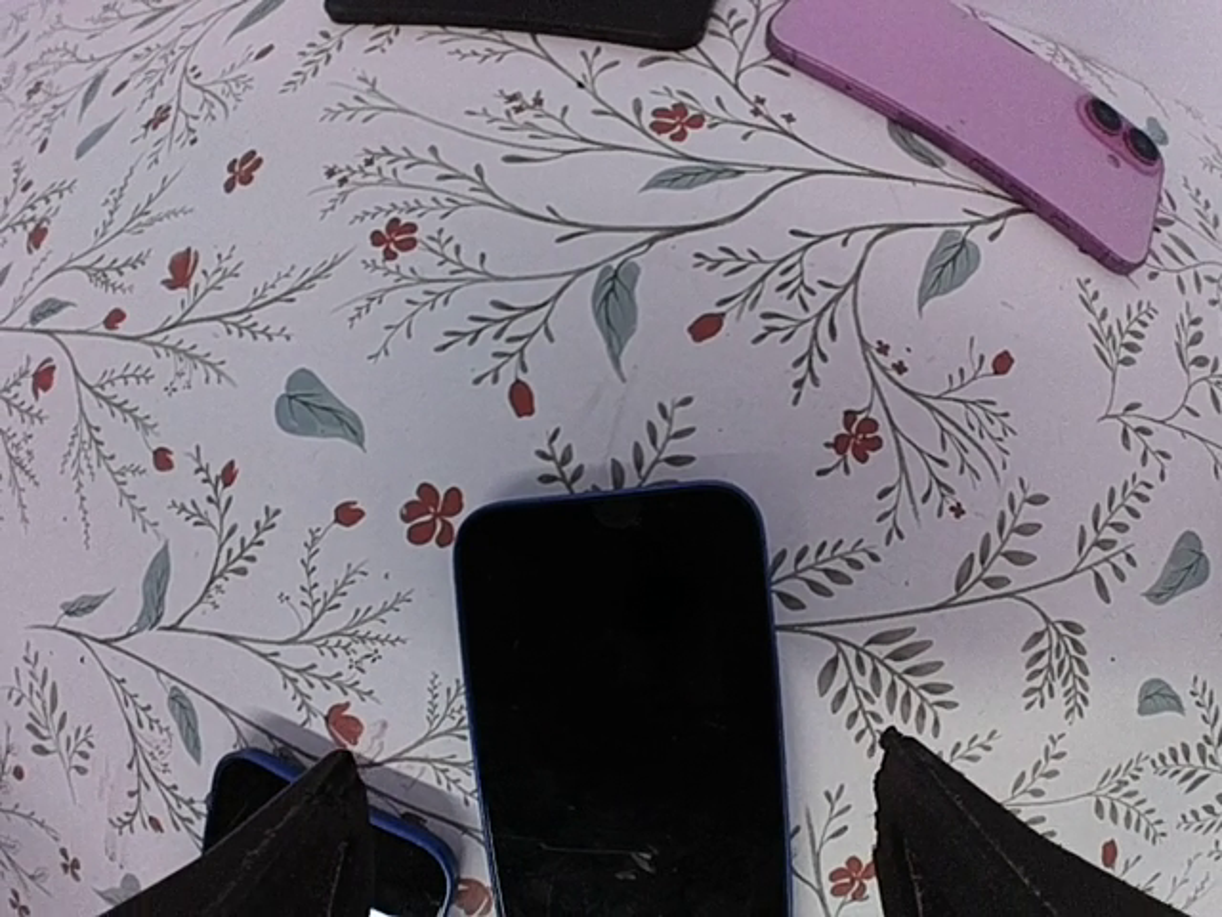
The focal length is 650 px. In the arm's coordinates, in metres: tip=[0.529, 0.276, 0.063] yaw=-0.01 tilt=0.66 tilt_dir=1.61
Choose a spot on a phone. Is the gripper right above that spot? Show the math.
Phone: pixel (617, 612)
Where the gripper would land: (628, 733)
Offset right in the picture: about -0.001 m
Offset up in the picture: about 0.027 m
Picture right, in the arm's axes = (cos(yaw), sin(yaw)) = (cos(-0.01), sin(-0.01)) = (1.000, -0.010)
Picture up, in the arm's axes = (-sin(yaw), cos(yaw)) = (0.010, 1.000)
Move = offset right * picture right + offset up * picture up = -0.001 * (1.000, -0.010) + 0.027 * (0.010, 1.000) = (-0.001, 0.027) m
New position = tip + move = (0.529, 0.276) + (-0.001, 0.027) = (0.528, 0.303) m
Distance to move = sqrt((-0.001)^2 + 0.027^2) = 0.027 m
Lined up (within 0.02 m)? 0.027 >= 0.02, so no
